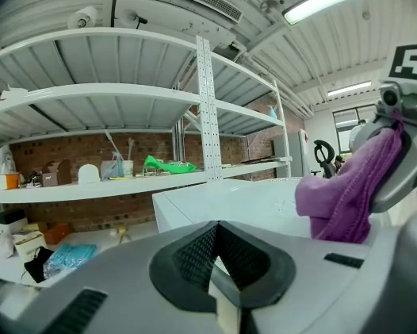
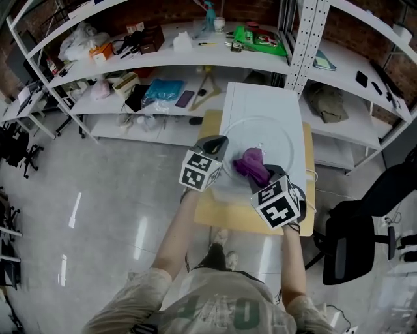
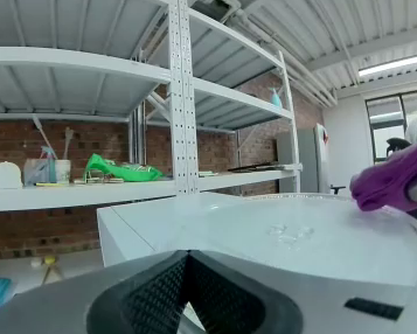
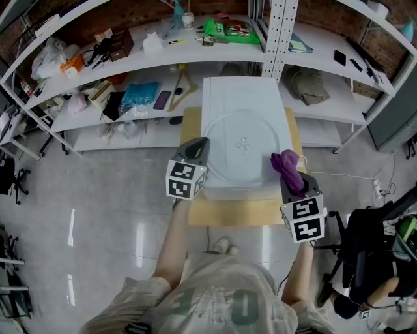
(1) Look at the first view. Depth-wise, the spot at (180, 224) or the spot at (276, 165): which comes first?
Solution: the spot at (180, 224)
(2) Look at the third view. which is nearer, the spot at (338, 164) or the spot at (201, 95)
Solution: the spot at (201, 95)
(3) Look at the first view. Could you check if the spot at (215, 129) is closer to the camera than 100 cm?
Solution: yes
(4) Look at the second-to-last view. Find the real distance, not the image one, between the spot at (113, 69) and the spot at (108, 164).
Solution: about 32.0 cm
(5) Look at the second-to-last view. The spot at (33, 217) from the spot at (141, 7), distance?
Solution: about 131.6 cm
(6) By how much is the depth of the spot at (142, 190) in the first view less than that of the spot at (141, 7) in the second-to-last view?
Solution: 19.0 cm
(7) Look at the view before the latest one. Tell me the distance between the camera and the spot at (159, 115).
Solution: about 113.2 cm
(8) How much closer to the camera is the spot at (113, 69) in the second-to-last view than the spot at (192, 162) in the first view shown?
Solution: 84.0 cm
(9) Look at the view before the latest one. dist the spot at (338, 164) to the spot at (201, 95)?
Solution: about 512.0 cm
